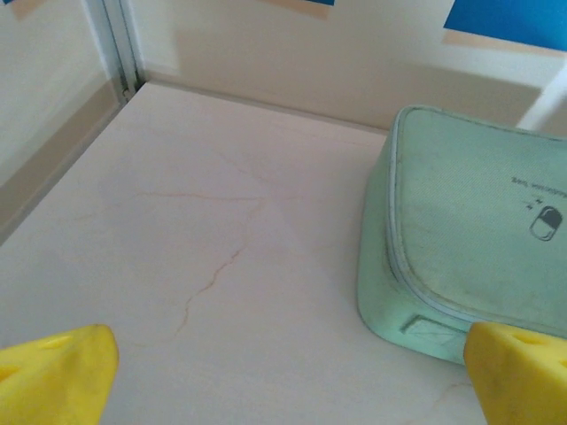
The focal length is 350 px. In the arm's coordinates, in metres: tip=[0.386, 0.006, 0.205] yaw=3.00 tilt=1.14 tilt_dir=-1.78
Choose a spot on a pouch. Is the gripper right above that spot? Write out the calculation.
Pouch: pixel (478, 221)
Spot straight below the gripper: below the picture
Error right in the picture ≈ 0.160 m
Error up in the picture ≈ 0.130 m
Picture right, in the arm's axes = (cos(yaw), sin(yaw)) = (cos(3.00), sin(3.00)) = (-0.990, 0.141)
Picture up, in the arm's axes = (-sin(yaw), cos(yaw)) = (-0.141, -0.990)
Move = error right * picture right + error up * picture up = 0.160 * (-0.990, 0.141) + 0.130 * (-0.141, -0.990) = (-0.177, -0.106) m
Target = tip + move = (0.386, 0.006) + (-0.177, -0.106) = (0.209, -0.100) m
Distance to move = sqrt((-0.177)^2 + (-0.106)^2) = 0.206 m
Lined up (within 0.02 m)? 0.206 >= 0.02, so no
